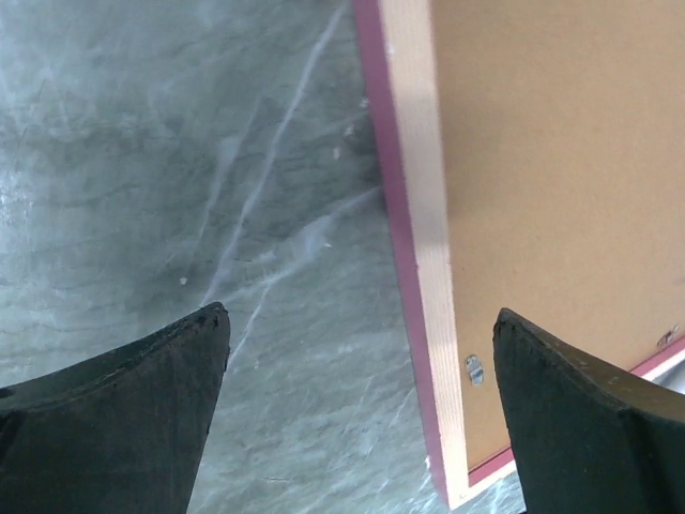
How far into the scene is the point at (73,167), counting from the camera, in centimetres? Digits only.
13.1

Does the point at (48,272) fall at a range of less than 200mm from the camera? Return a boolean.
true

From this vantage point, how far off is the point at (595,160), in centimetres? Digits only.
20.2

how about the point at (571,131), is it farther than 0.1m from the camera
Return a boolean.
true

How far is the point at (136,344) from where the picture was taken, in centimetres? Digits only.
10.9

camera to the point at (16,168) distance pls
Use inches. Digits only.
5.0

